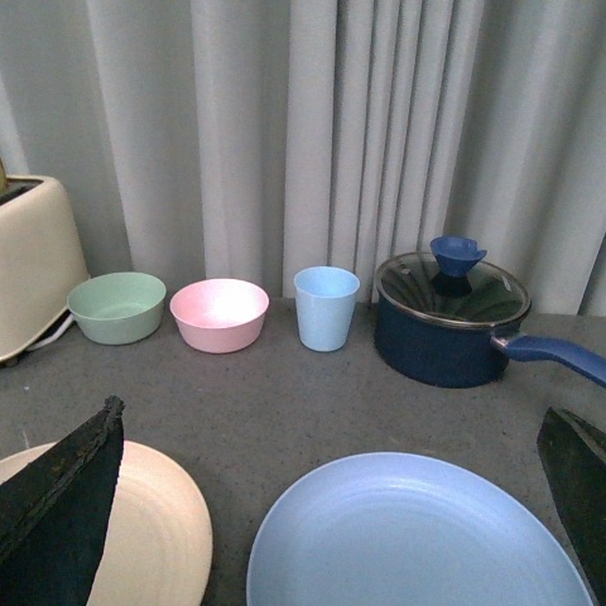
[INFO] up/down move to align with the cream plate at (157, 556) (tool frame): 26cm down.
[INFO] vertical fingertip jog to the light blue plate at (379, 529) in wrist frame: 27cm down.
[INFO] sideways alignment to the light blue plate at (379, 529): 6cm right.
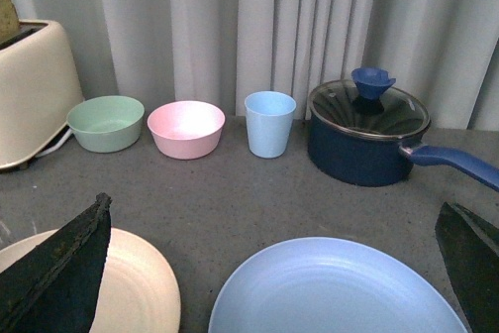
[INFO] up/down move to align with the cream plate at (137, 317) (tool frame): 26cm down.
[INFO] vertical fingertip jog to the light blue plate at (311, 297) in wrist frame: 27cm down.
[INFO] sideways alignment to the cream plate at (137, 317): 10cm left.
